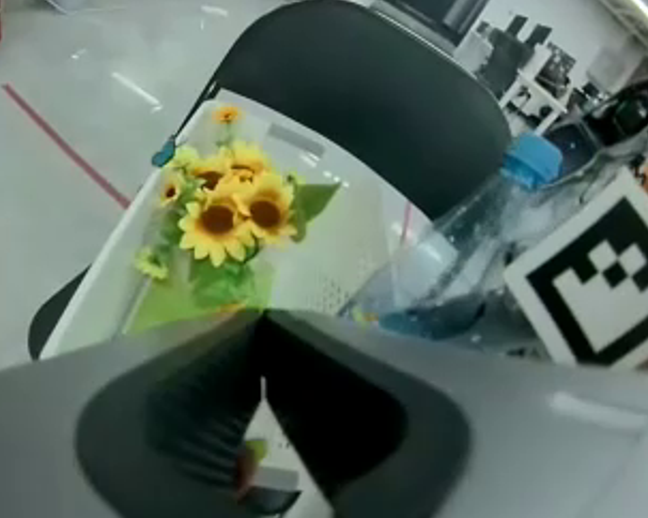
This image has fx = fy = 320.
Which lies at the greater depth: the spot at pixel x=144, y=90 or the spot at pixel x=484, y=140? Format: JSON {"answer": "spot at pixel x=144, y=90"}
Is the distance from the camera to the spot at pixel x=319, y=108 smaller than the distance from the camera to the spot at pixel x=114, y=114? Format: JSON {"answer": true}
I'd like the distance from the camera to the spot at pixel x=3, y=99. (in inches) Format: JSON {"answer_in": 27}
